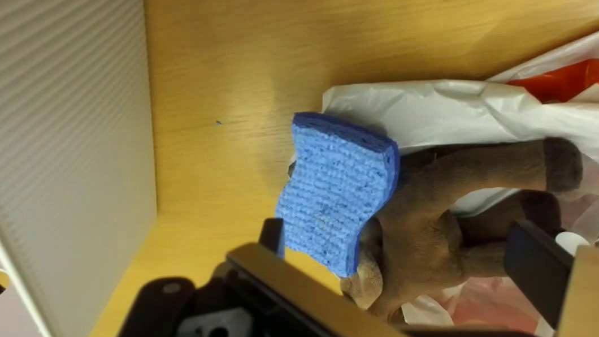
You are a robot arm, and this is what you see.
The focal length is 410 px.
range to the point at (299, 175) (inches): 10.7
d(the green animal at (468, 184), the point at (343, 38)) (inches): not in frame
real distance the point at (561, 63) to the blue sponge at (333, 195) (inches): 5.8
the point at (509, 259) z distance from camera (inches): 6.2
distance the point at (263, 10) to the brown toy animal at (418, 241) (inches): 6.9
